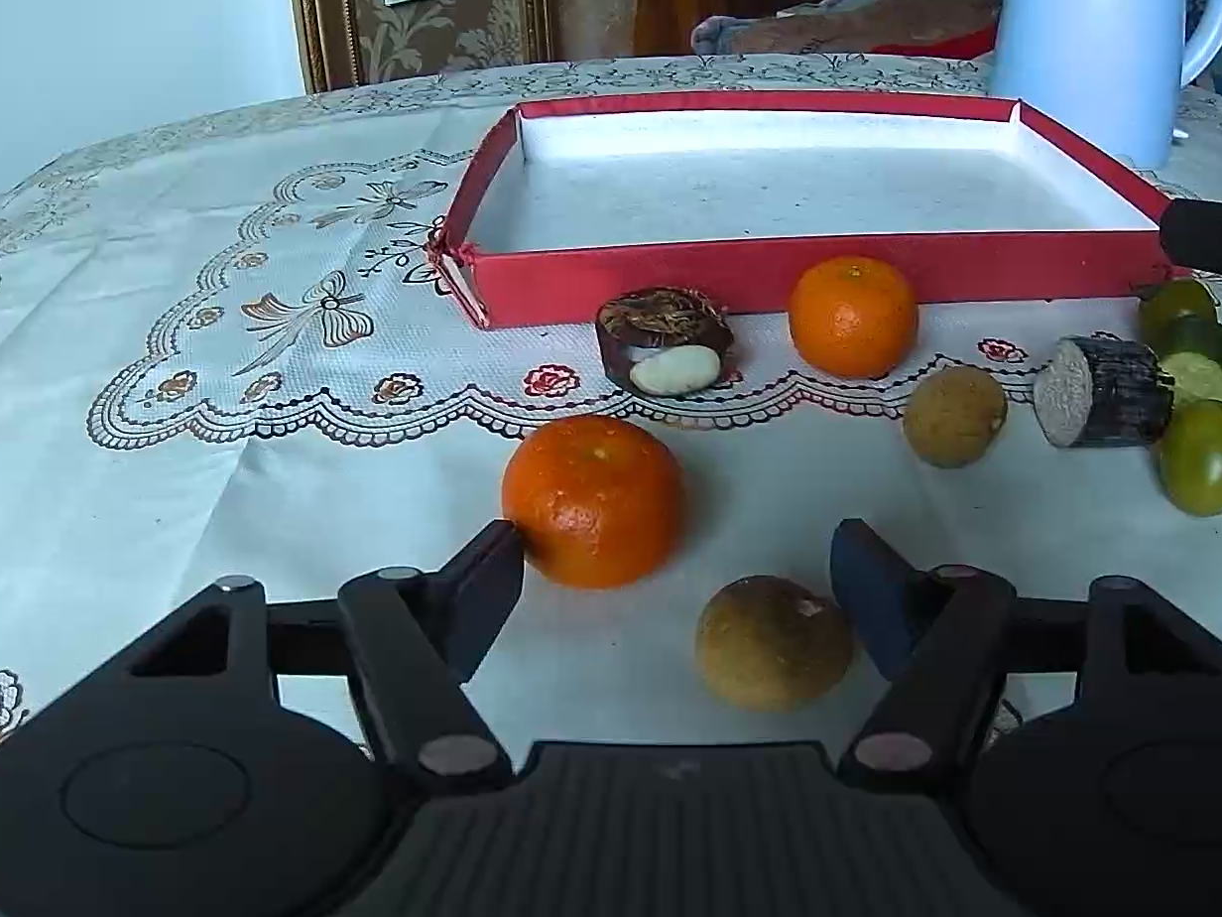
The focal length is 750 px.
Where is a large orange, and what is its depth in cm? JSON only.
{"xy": [593, 492], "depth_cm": 15.9}
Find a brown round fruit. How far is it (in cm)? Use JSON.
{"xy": [775, 644], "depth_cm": 13.3}
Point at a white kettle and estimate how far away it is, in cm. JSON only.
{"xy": [1094, 49], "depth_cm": 40.9}
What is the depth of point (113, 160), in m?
0.515
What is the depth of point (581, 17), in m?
1.172
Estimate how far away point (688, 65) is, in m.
0.622
